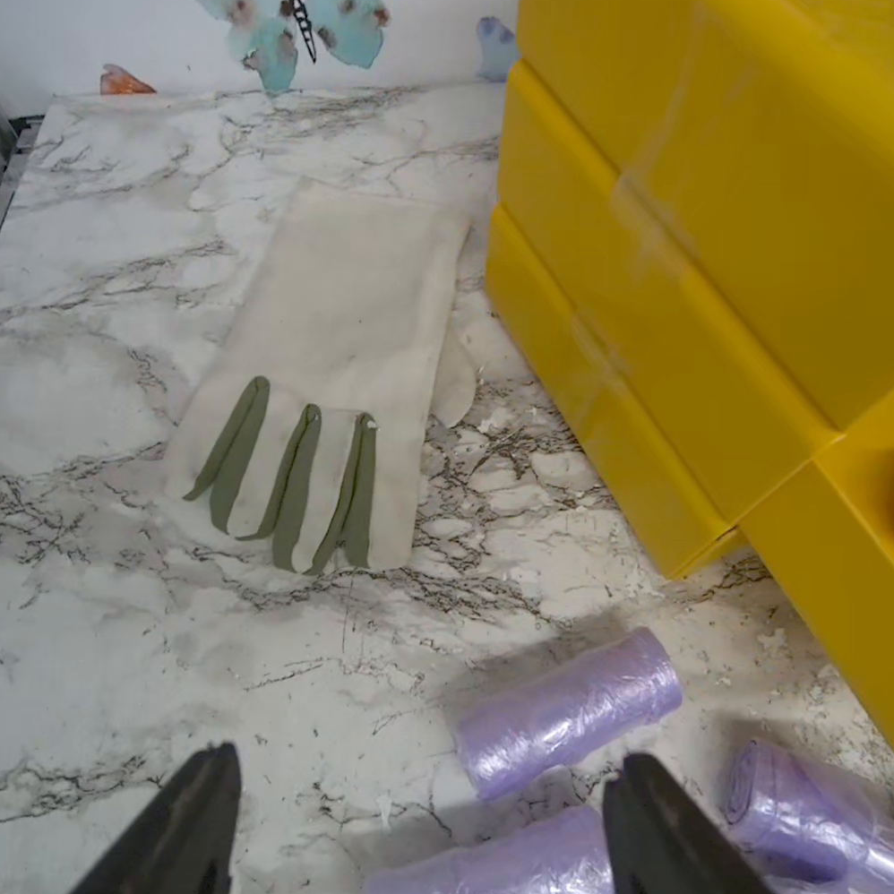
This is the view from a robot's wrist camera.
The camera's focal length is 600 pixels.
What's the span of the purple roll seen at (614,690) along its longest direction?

10.2 cm

